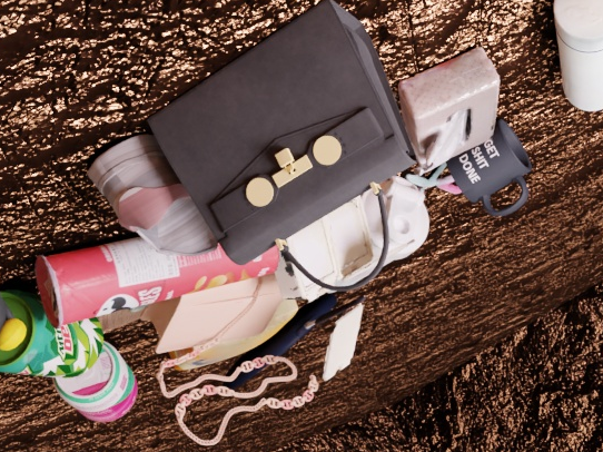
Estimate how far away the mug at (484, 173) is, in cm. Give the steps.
Opposite edges: (469, 149), (520, 207)
Physical span ≈ 9.2 cm
Apparent span = sqrt((520 - 469)^2 + (207 - 149)^2) = 77 px
Focal length ≈ 1020 px
Distance = focal length * physical span / apparent span = 1020 * 9.2 / 77 = 121.9 cm
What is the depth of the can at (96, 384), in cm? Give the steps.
Opposite edges: (68, 404), (126, 362)
Physical span ≈ 9.3 cm
Apparent span = sqrt((126 - 68)^2 + (404 - 362)^2) = 72 px
Distance = focal length * physical span / apparent span = 1020 * 9.3 / 72 = 131.8 cm
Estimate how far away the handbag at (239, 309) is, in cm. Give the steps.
Opposite edges: (157, 381), (283, 325)
Physical span ≈ 15.3 cm
Apparent span = sqrt((283 - 157)^2 + (381 - 325)^2) = 138 px
Distance = focal length * physical span / apparent span = 1020 * 15.3 / 138 = 113.1 cm
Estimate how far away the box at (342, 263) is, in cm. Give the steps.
Opposite edges: (282, 297), (427, 211)
Physical span ≈ 18.5 cm
Apparent span = sqrt((427 - 282)^2 + (297 - 211)^2) = 169 px
Distance = focal length * physical span / apparent span = 1020 * 18.5 / 169 = 111.7 cm
